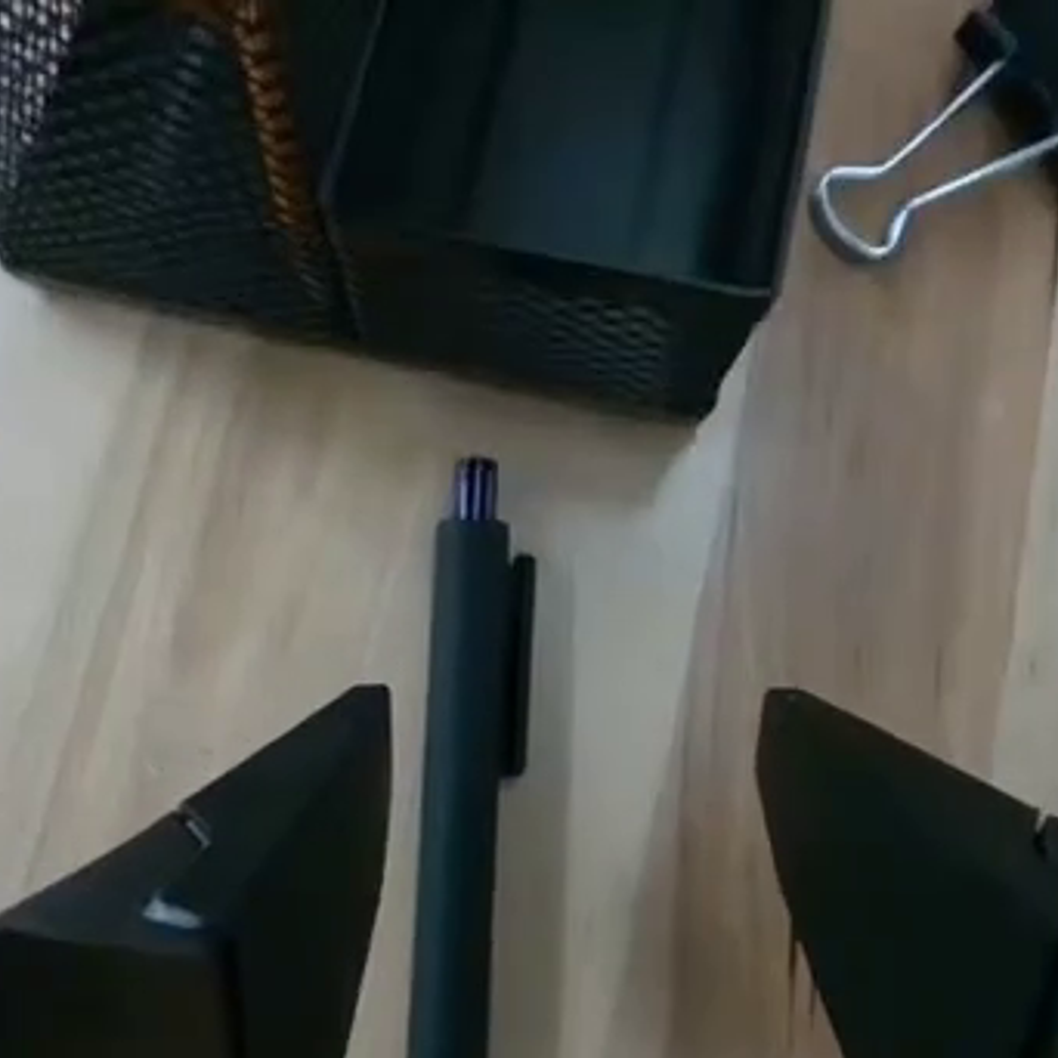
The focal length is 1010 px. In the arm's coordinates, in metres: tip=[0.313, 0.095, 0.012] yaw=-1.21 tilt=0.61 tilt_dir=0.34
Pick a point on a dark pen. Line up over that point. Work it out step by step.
Dark pen: pixel (459, 713)
Going straight down, the gripper lands at: (579, 758)
Gap right in the image ≈ -0.016 m
Gap up in the image ≈ 0.005 m
Image right, in the arm's axes = (cos(yaw), sin(yaw)) = (cos(-1.21), sin(-1.21)) = (0.353, -0.936)
Image up, in the arm's axes = (-sin(yaw), cos(yaw)) = (0.936, 0.353)
Move = gap right × image right + gap up × image up = -0.016 × (0.353, -0.936) + 0.005 × (0.936, 0.353) = (-0.001, 0.017) m
Target = tip + move = (0.313, 0.095) + (-0.001, 0.017) = (0.312, 0.112) m
Length of the move = √((-0.001)² + 0.017²) = 0.017 m
Lined up to begin with (within 0.02 m)? 0.017 < 0.02, so yes
